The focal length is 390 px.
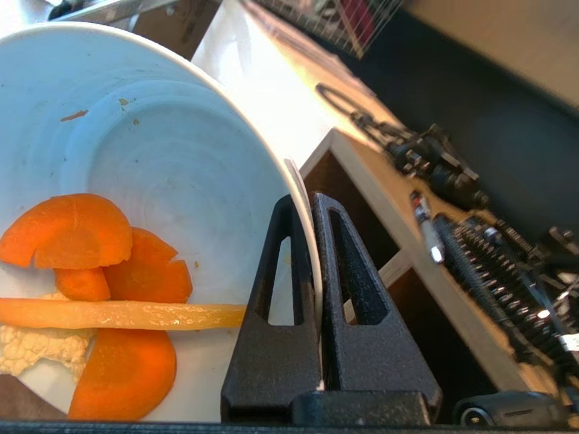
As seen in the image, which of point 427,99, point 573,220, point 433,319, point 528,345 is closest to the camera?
point 528,345

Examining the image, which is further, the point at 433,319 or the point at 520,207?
the point at 520,207

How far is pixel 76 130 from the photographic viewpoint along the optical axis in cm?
13.9

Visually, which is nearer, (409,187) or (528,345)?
(528,345)

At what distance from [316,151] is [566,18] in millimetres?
561

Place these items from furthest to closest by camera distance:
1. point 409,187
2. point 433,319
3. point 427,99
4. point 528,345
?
point 427,99, point 409,187, point 433,319, point 528,345

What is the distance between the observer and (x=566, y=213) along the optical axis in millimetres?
637

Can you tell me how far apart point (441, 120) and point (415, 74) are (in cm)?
14.2

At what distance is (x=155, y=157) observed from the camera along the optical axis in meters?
0.155

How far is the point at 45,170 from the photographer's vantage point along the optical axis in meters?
0.144

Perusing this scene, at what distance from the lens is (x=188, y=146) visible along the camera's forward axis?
0.152 metres

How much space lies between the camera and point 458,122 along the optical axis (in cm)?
81.6

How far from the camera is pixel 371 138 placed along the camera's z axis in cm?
50.7

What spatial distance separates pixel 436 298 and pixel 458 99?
64.9cm

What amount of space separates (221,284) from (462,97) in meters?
0.796

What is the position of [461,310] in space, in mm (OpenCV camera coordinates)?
(119, 65, 272)

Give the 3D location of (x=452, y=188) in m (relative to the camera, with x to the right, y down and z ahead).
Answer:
(0.201, -0.035, 0.488)

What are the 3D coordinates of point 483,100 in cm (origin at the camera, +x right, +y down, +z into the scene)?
(37.8, -22.6, 77.0)

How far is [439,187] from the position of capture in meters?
0.485

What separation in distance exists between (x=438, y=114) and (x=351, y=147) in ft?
1.798

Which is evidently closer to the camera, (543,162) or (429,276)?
(429,276)

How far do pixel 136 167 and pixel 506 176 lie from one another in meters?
0.731

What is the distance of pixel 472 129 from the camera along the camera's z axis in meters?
0.787
